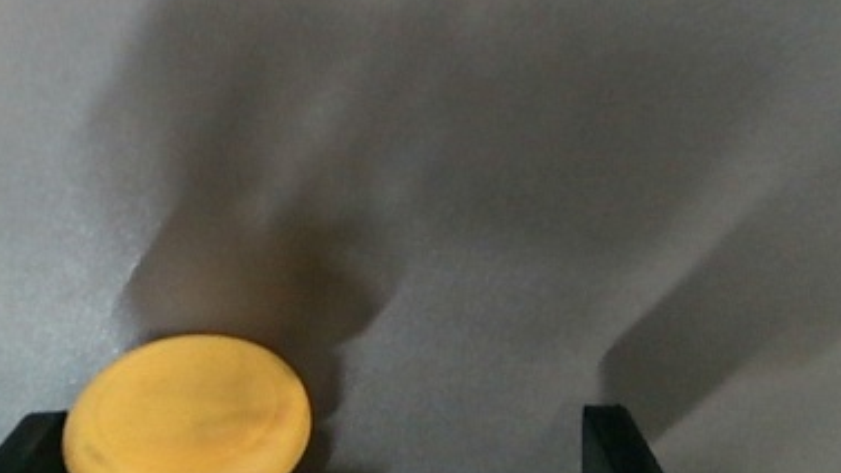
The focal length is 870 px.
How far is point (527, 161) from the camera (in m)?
0.14
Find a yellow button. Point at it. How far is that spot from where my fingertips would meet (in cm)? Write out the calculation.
Where the fingertips would meet: at (329, 425), depth ~ 16.4 cm
Yellow button: at (195, 420), depth ~ 13.3 cm
Forward = object depth - fingertip depth = 13.3 - 16.4 = -3.1 cm
Right of the fingertips ~ -1.9 cm
Down from the fingertips ~ -1.2 cm
Total distance = sqrt(forward**2 + right**2 + down**2) = sqrt((-3.1)**2 + (-1.9)**2 + (-1.2)**2) = 3.8 cm
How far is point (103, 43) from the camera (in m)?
0.14
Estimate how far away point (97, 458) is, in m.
0.13
